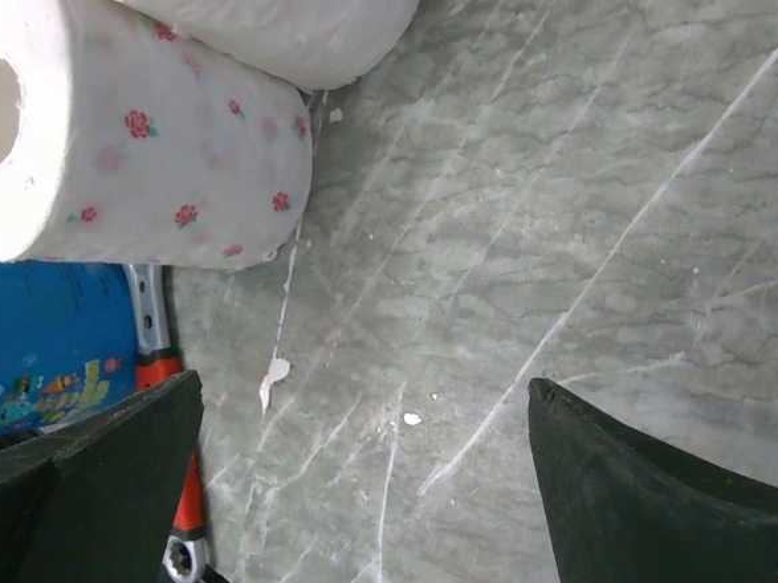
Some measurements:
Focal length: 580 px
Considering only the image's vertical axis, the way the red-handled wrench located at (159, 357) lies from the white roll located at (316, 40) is down.
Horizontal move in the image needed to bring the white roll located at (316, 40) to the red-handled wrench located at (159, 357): left.
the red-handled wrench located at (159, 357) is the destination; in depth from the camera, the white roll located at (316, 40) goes farther
